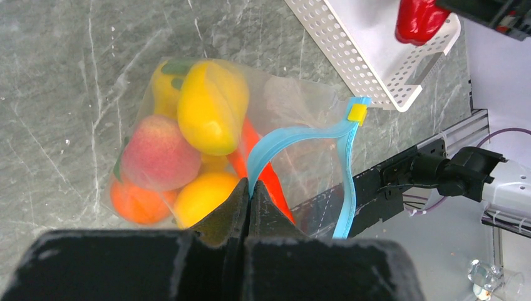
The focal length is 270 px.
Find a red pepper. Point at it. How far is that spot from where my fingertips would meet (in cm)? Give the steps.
Where the fingertips would meet: pixel (253, 184), depth ~ 14.9 cm
Red pepper: pixel (422, 17), depth ~ 34.4 cm
Forward = object depth - fingertip depth = 34.4 - 14.9 = 19.5 cm
Right of the fingertips ~ 20.9 cm
Down from the fingertips ~ -19.1 cm
Straight-line distance = sqrt(forward**2 + right**2 + down**2) = sqrt(19.5**2 + 20.9**2 + (-19.1)**2) = 34.4 cm
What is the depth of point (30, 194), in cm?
30.6
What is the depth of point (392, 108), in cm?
43.1
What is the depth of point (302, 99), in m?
0.431
